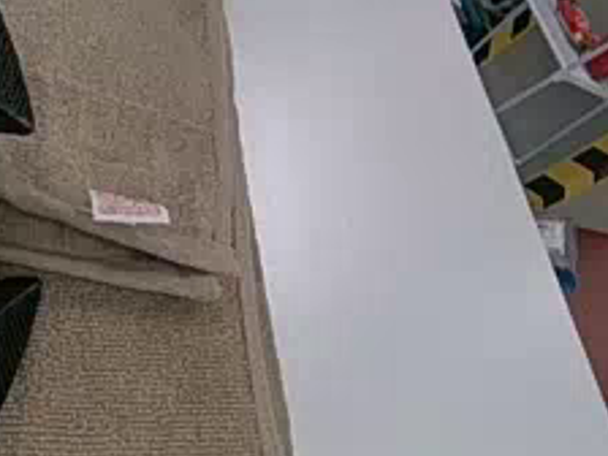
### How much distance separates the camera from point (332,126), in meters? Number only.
0.346

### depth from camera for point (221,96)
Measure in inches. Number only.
10.6

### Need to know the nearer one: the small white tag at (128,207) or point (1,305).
point (1,305)

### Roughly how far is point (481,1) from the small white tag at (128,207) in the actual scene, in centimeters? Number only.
260.0

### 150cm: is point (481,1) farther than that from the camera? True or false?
True

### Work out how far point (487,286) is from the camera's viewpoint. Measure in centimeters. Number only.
36.4

